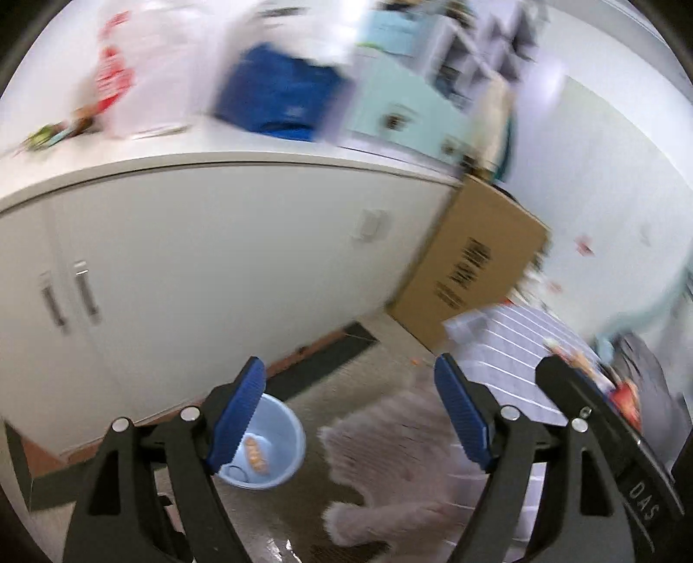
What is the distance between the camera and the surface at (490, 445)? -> 61 mm
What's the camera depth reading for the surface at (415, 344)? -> 1348 mm
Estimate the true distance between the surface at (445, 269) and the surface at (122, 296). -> 1190 mm
